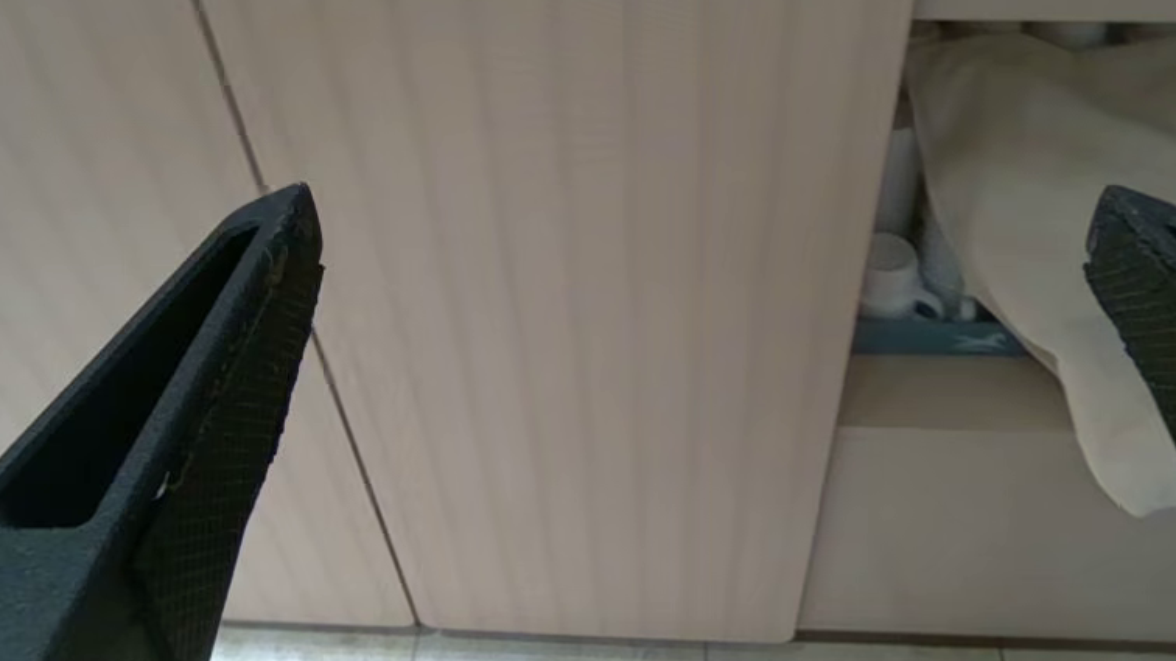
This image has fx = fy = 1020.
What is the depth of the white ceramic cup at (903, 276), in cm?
89.4
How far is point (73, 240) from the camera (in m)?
0.73
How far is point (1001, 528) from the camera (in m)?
0.94
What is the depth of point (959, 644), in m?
1.12
